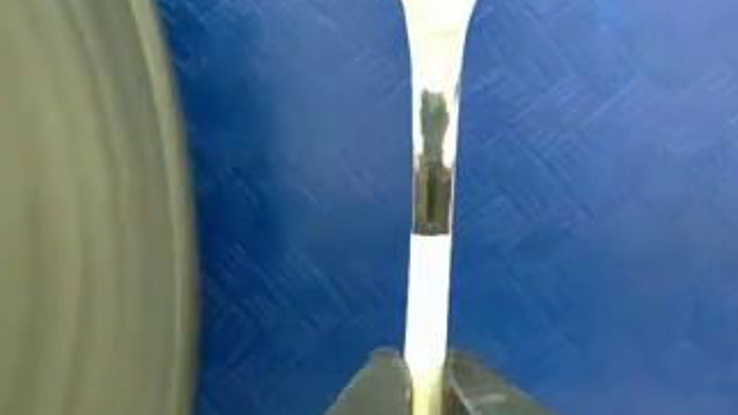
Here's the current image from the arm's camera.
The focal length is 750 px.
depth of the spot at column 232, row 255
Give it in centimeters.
~14 centimeters
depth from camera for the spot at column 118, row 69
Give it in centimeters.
~13 centimeters
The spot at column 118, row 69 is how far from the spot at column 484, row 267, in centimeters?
~7 centimeters
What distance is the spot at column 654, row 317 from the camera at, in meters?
~0.13 meters
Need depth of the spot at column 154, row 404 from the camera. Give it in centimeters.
~14 centimeters
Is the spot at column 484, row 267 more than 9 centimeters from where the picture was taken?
yep
